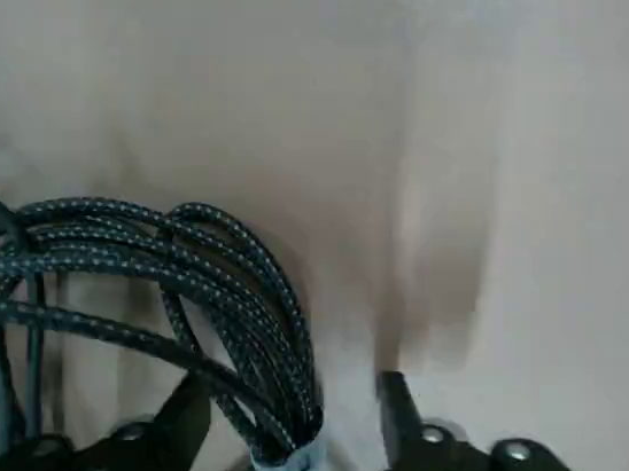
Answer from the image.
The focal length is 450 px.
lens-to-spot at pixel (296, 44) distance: 13.7 cm
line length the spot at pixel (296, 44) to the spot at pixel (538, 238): 9.8 cm
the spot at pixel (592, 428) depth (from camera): 15.0 cm
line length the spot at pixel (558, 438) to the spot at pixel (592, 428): 1.2 cm
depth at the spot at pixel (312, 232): 14.6 cm
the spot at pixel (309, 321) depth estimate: 15.2 cm
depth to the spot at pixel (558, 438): 15.1 cm
